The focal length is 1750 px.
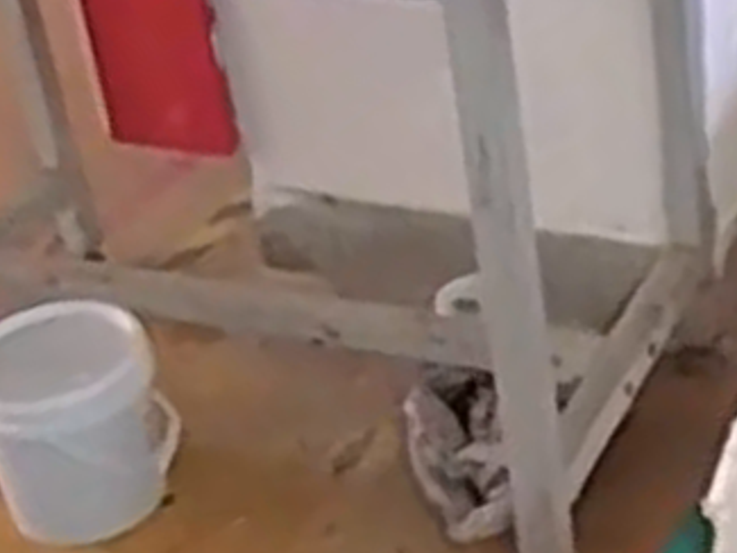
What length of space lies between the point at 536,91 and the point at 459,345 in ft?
0.952

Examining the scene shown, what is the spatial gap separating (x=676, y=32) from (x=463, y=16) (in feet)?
1.856

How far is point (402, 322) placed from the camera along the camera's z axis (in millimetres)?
1971

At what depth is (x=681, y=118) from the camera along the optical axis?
190.7 centimetres

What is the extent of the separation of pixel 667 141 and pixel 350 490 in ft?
1.732

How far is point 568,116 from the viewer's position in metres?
1.911

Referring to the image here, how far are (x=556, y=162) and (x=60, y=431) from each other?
0.625 meters

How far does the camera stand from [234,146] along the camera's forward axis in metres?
2.335

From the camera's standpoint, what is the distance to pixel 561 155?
193.7 cm

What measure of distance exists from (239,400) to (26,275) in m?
0.330

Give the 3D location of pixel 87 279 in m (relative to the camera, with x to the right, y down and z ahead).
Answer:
(-0.375, 0.004, 2.321)

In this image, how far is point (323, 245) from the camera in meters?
2.301

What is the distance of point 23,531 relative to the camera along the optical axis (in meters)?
1.968

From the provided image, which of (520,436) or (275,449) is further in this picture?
(275,449)

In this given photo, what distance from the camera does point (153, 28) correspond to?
2.131m

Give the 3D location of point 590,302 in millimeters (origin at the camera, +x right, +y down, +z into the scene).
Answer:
(256, 30, 2020)

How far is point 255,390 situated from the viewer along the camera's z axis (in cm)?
209.6

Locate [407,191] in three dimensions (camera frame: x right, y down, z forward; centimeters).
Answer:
(5.1, -11.3, 231.7)

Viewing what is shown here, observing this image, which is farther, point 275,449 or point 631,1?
point 275,449

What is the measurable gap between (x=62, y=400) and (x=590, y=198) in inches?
24.72
